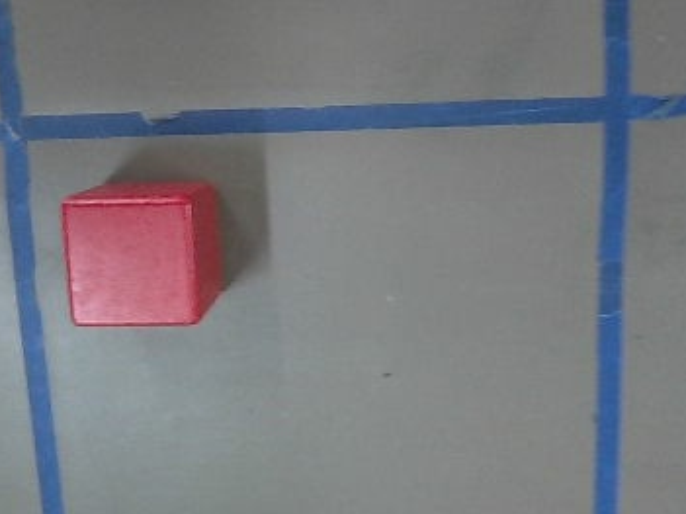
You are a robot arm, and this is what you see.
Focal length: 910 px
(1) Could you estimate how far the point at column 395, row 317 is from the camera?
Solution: Roughly 0.382 m from the viewpoint.
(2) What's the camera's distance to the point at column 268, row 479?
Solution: Around 0.400 m.
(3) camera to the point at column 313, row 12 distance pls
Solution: 0.360 m from the camera.
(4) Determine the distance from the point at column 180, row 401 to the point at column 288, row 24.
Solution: About 0.166 m, straight-line.
